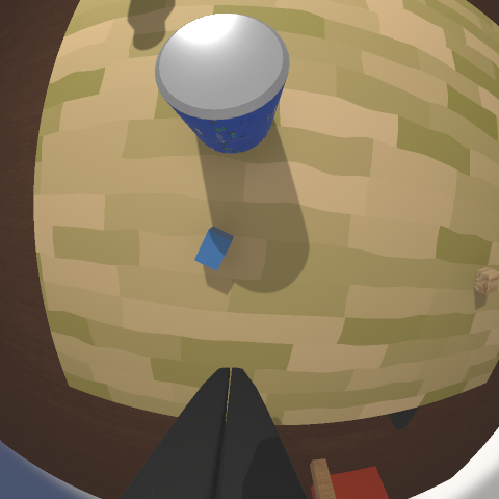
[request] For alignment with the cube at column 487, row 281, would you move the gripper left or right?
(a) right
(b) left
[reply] a
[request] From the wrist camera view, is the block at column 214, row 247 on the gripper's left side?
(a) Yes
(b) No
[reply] a
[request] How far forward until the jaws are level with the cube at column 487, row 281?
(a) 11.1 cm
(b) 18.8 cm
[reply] a
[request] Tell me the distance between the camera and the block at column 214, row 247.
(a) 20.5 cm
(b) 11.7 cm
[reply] a
